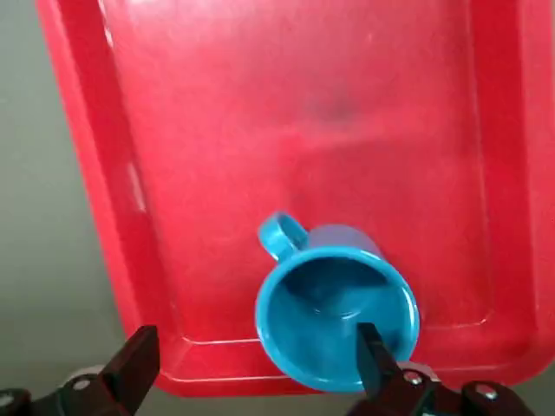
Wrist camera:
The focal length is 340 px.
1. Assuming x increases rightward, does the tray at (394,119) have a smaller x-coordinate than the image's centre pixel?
No
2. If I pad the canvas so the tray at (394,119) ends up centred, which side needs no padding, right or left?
Left
